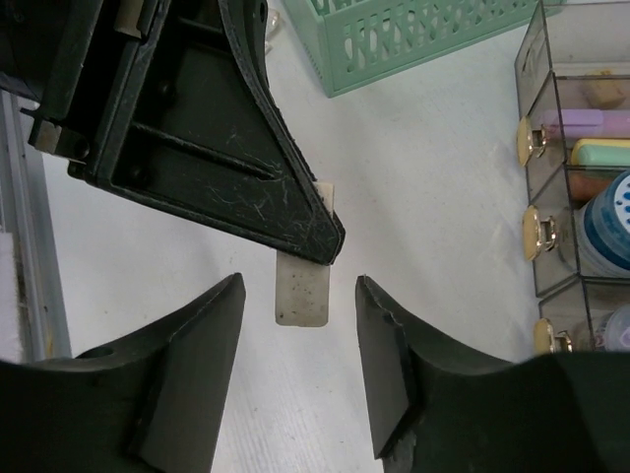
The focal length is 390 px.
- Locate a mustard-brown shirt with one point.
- No mustard-brown shirt in view
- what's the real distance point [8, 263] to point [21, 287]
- 29 millimetres
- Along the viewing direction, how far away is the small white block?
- 140 millimetres
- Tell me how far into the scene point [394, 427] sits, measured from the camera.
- 81 millimetres
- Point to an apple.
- Not in this picture
